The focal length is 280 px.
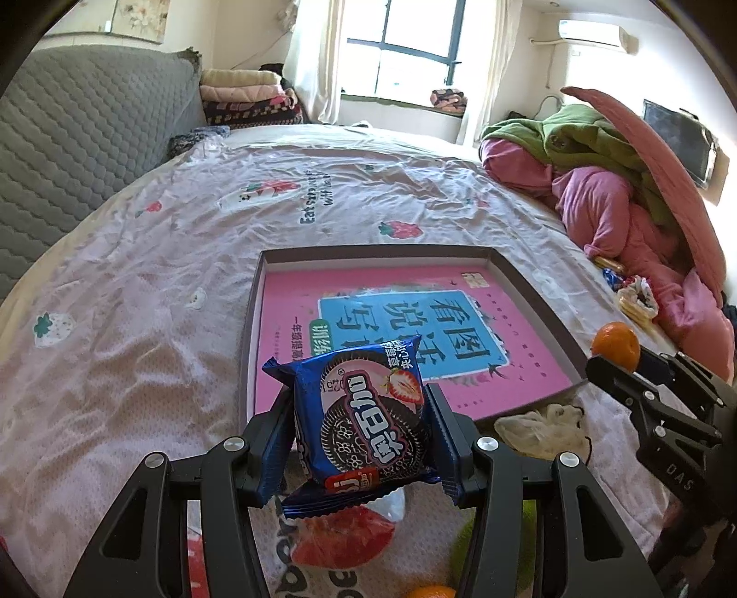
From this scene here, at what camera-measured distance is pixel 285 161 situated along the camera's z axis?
631 millimetres

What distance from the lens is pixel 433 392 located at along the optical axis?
0.104m

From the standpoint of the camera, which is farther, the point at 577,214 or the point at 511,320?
the point at 577,214

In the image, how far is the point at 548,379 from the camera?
0.230 metres

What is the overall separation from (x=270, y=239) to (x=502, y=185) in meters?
0.796

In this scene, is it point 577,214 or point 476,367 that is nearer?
point 476,367

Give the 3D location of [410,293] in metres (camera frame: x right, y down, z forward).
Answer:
(0.051, -0.024, 0.309)

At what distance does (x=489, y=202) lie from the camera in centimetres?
58.6

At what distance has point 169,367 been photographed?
0.198 metres

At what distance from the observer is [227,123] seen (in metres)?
1.298

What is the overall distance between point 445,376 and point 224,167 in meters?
0.685

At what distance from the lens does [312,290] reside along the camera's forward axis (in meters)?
0.298

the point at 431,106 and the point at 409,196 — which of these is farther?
the point at 431,106

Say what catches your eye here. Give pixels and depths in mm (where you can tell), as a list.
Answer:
- orange (615, 345)
- pink book (414, 322): 275 mm
- blue cookie packet (363, 414): 95 mm
- strawberry-print sheet (137, 275): 267 mm
- shallow grey box (258, 294): 266 mm

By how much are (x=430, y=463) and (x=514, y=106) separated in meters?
3.514

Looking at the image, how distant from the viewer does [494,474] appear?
62mm

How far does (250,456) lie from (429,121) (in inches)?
122.96

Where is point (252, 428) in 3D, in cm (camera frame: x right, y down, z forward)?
(-3.8, 3.8, 8.5)
